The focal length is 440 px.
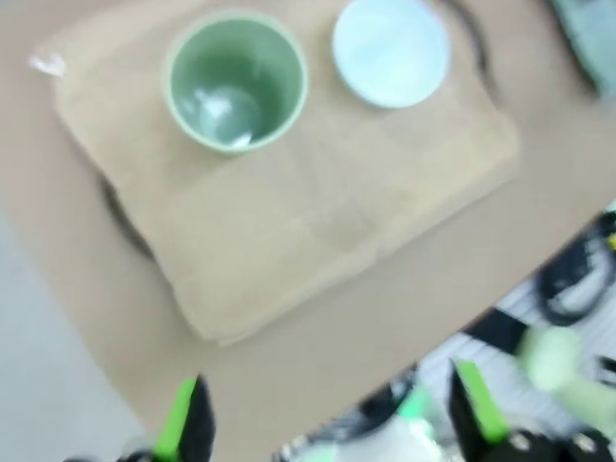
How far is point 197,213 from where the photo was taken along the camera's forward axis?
1.326 ft

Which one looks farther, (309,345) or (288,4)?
(309,345)

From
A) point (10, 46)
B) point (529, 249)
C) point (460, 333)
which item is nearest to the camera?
point (10, 46)

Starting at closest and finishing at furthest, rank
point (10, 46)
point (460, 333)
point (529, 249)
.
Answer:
1. point (10, 46)
2. point (529, 249)
3. point (460, 333)

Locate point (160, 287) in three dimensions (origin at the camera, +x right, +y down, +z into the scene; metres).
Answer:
(-0.144, 0.055, 0.411)

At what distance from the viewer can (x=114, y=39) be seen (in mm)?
378

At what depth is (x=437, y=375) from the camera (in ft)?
2.137

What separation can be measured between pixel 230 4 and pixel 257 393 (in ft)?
1.311

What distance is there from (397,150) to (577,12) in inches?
14.47

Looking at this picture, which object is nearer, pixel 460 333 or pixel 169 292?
pixel 169 292

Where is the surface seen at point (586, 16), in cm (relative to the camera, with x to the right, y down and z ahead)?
(39.9, -30.6, 48.4)

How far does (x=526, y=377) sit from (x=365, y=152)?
1.643ft

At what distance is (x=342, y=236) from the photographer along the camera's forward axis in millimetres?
427

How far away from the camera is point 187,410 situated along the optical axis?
0.360ft

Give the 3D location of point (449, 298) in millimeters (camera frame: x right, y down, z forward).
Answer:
(163, 76, 482)

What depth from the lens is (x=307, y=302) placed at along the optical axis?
0.445 m

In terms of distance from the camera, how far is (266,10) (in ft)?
1.317

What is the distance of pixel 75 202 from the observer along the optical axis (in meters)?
0.385

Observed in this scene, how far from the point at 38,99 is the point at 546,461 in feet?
1.540

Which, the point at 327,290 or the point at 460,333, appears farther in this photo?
the point at 460,333

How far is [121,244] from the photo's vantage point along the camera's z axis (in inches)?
15.71

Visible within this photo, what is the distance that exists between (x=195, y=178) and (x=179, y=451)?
332 mm

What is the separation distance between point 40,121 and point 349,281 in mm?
357
